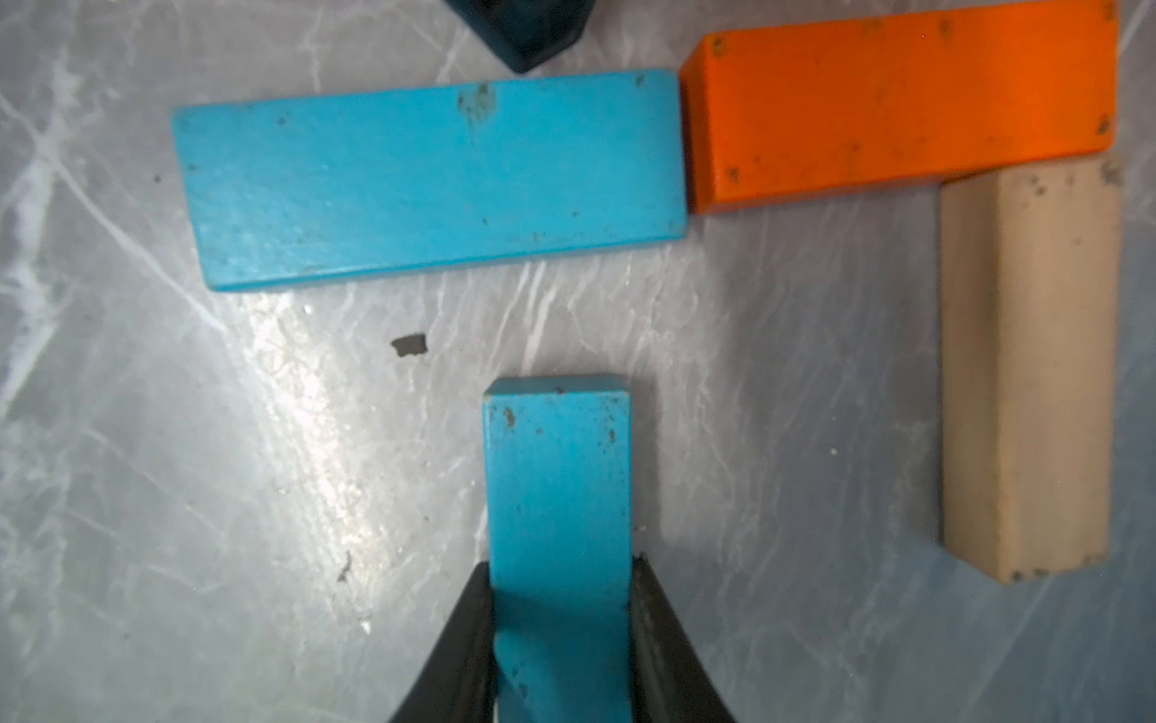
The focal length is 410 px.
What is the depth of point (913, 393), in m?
0.10
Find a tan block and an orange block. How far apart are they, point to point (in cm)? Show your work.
Tan block: pixel (1029, 370), depth ≈ 8.9 cm
Orange block: pixel (901, 106), depth ≈ 8.0 cm
Difference across the image ≈ 6.1 cm
Depth difference = 8.9 - 8.0 = 0.9 cm
Distance = sqrt(difference across the image^2 + depth difference^2) = sqrt(6.1^2 + 0.9^2) = 6.2 cm
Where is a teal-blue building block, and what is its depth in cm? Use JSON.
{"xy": [556, 476], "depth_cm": 8.0}
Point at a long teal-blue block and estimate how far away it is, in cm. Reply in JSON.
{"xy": [432, 178], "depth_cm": 7.4}
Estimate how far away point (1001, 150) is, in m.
0.08
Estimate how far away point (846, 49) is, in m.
0.08
